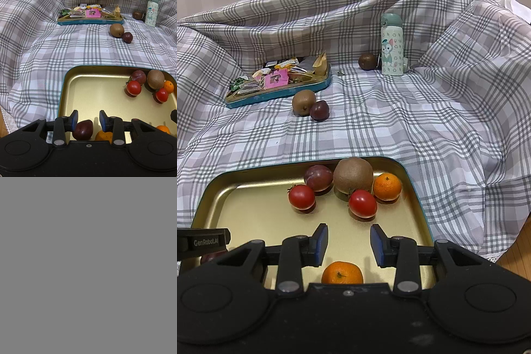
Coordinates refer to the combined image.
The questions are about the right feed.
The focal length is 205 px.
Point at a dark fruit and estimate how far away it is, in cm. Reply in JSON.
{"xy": [367, 61], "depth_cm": 54.7}
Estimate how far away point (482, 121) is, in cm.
34.7
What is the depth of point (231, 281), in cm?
5.2
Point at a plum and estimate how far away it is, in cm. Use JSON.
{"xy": [320, 110], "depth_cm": 36.9}
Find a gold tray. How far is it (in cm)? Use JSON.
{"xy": [257, 215], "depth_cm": 27.3}
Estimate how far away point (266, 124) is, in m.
0.394
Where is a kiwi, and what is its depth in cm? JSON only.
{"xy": [304, 102], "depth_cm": 37.7}
